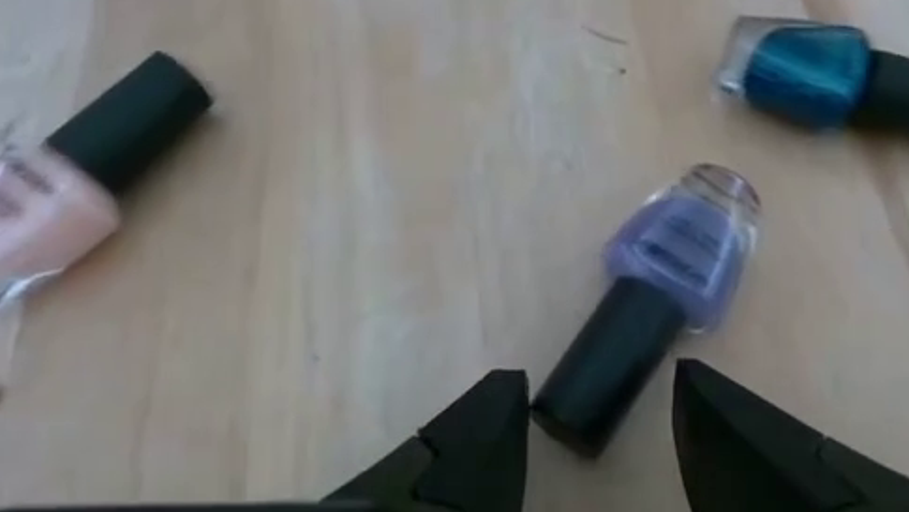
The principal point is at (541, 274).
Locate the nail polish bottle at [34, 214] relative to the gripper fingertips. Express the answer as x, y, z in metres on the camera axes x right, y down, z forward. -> (-0.108, -0.031, 0.007)
